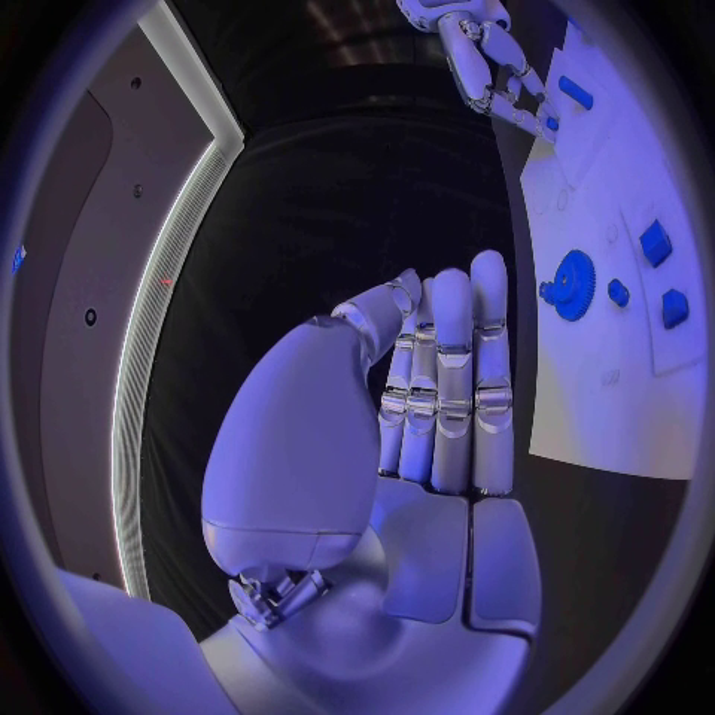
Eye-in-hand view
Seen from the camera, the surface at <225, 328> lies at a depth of 68.3 cm.
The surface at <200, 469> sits 59.7 cm from the camera.
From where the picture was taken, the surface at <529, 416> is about 20.2 cm away.
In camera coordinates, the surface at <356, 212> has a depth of 67.0 cm.
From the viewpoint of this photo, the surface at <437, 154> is 65.0 cm away.
